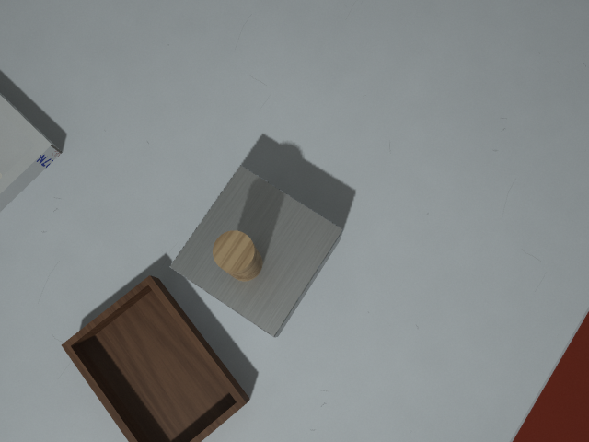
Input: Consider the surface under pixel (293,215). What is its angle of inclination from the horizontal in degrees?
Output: 0 deg
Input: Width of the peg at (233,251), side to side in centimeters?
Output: 1.8 centimeters
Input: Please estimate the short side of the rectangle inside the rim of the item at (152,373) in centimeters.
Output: 5.0 centimeters
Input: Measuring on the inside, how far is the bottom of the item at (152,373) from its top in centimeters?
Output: 1.4 centimeters
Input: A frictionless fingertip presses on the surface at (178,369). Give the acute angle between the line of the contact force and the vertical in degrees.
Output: 0 deg
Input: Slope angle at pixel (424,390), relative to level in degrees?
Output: 0 deg
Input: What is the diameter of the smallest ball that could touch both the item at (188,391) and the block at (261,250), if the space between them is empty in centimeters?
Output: 1.3 centimeters
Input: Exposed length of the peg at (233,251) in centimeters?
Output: 4.2 centimeters
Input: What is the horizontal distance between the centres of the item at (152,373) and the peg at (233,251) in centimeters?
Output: 7.3 centimeters
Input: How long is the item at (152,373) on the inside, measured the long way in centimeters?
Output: 7.7 centimeters
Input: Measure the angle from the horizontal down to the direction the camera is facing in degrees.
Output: 78 deg
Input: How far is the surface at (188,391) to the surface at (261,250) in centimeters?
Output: 8.8 centimeters
